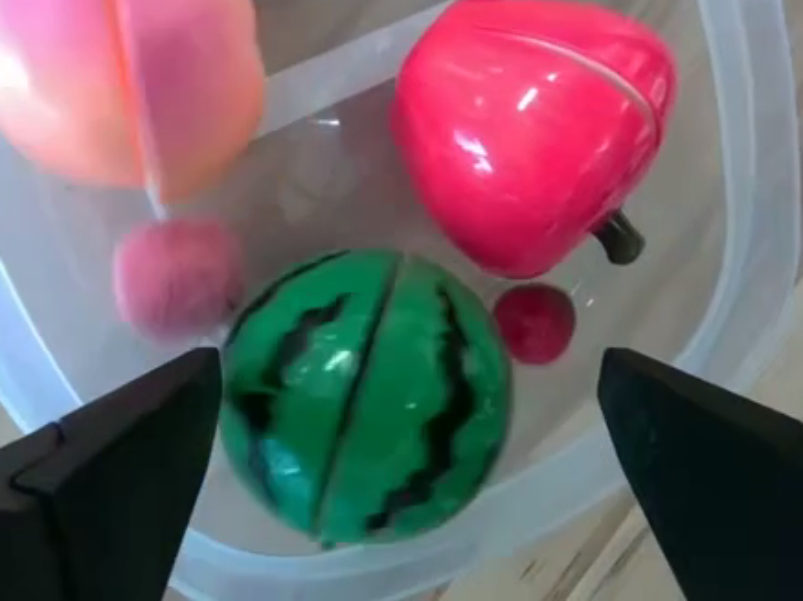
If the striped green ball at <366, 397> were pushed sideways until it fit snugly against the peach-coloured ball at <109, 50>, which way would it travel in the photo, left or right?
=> left
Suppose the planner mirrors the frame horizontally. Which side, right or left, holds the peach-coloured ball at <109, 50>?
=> right
